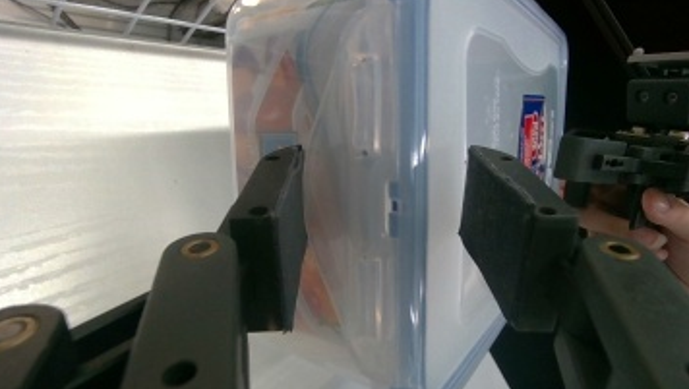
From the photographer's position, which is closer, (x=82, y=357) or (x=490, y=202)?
(x=82, y=357)

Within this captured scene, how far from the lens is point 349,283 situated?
0.132 meters

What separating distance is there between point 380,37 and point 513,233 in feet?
0.186

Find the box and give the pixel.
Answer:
(432, 153)

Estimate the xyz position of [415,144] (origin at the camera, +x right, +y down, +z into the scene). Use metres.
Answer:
(0.018, -0.012, 0.104)

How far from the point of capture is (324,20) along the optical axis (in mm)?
119

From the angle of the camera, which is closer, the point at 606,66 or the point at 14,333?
the point at 14,333

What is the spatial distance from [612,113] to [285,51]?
118.7cm

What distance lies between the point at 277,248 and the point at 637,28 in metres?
1.260

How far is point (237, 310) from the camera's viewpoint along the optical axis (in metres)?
0.063

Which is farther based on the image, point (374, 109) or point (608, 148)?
point (608, 148)

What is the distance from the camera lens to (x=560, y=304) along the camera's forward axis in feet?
0.258

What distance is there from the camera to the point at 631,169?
225mm

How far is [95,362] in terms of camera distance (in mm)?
65

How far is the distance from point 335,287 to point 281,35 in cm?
8.2

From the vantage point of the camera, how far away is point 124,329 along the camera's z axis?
0.072m

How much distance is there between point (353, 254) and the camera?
0.417ft

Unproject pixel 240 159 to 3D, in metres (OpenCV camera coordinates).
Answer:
(-0.038, -0.013, 0.158)
